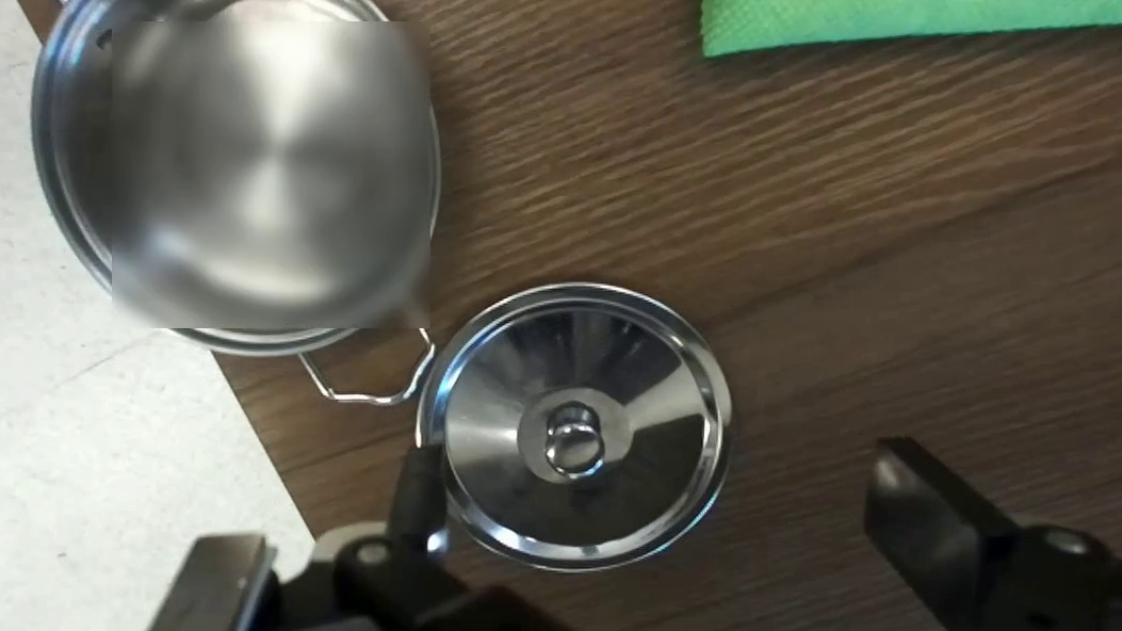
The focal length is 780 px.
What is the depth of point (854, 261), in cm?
22.2
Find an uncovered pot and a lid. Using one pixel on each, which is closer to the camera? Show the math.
Uncovered pot: at (274, 192), depth ≈ 22.1 cm
Lid: at (583, 507), depth ≈ 25.1 cm
Compare the depths: 22.1 < 25.1
Closer: uncovered pot
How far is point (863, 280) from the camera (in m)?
0.224
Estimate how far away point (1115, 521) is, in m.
0.250
